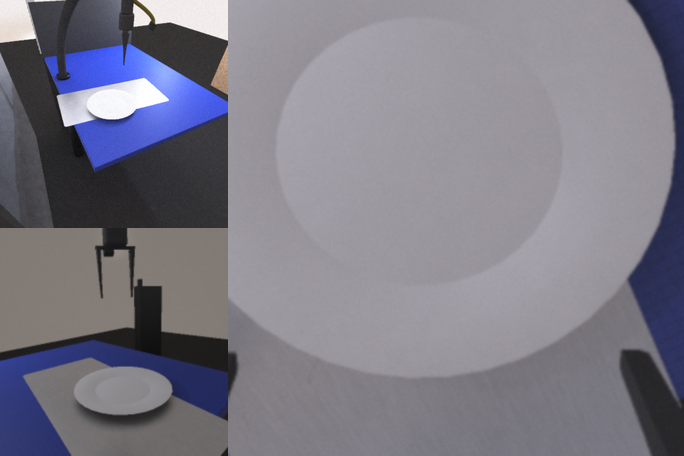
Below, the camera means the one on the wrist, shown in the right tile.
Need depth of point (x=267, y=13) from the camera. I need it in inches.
Looks like 14 inches.

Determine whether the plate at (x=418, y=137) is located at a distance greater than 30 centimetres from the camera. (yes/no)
yes

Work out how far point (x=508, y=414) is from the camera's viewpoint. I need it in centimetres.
It's roughly 48 centimetres from the lens.

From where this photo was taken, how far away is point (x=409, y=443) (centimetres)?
Around 49 centimetres.

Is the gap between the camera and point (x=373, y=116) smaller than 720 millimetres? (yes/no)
yes

